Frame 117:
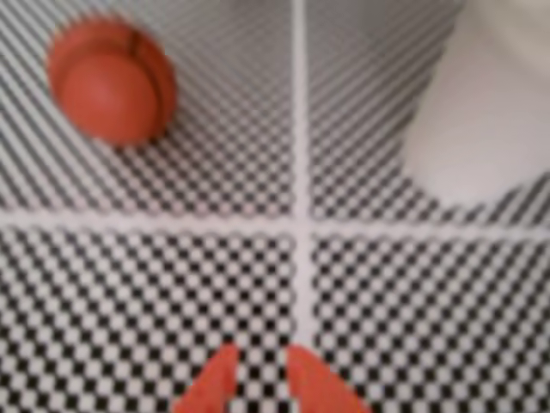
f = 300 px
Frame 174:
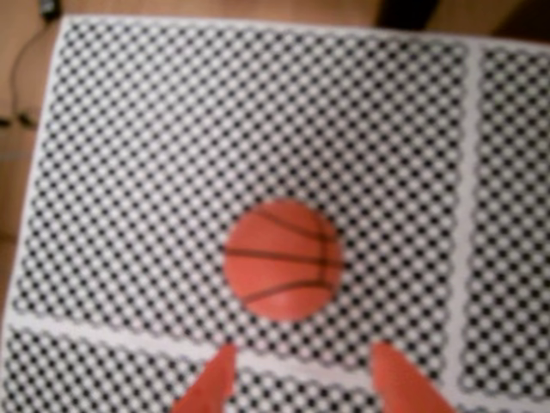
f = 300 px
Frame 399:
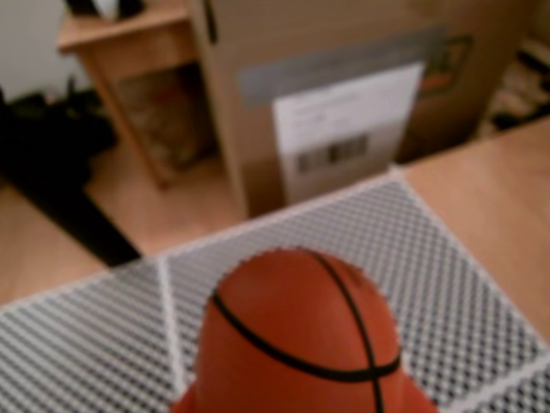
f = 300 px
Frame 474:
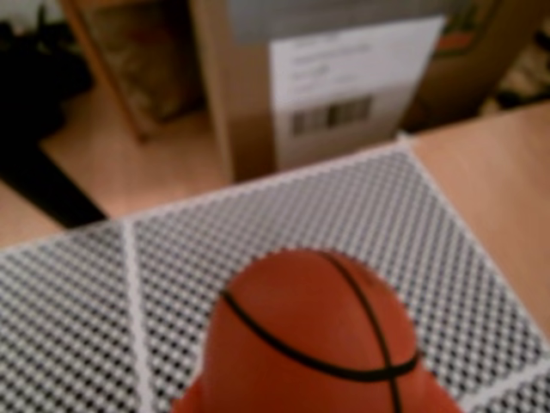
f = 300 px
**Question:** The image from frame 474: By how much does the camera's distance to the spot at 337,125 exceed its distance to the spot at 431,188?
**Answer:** 6.8 inches.

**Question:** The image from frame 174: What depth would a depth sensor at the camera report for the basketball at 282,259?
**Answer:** 4.8 inches.

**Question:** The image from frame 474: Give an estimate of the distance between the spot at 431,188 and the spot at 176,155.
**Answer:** 31.6 inches.

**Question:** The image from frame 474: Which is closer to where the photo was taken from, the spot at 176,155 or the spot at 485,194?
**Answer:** The spot at 485,194.

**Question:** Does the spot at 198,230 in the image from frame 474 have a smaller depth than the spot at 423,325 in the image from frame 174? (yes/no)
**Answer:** No.

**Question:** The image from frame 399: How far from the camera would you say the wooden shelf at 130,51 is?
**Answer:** 24.1 inches.

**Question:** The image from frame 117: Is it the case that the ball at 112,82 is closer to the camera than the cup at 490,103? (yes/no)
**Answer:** No.

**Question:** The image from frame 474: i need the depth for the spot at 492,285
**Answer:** 8.9 inches.

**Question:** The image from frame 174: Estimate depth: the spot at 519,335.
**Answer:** 6.7 inches.

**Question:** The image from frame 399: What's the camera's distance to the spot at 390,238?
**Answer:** 11.2 inches.

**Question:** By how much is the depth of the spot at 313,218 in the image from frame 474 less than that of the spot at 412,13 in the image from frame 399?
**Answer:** 2.9 inches.

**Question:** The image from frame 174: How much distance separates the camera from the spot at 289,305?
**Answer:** 5.0 inches.

